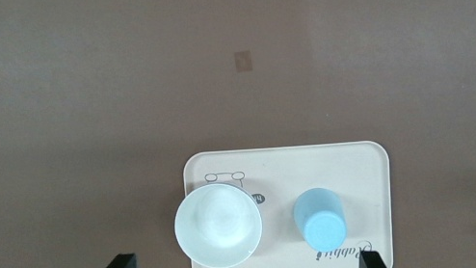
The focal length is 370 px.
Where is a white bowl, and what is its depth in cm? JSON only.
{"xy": [217, 226], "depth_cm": 55.2}
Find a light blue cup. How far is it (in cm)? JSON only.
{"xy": [319, 218], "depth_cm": 48.1}
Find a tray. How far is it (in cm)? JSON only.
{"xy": [367, 161], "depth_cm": 56.4}
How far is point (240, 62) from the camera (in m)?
0.552
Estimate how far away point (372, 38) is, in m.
0.552
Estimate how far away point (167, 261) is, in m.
0.570
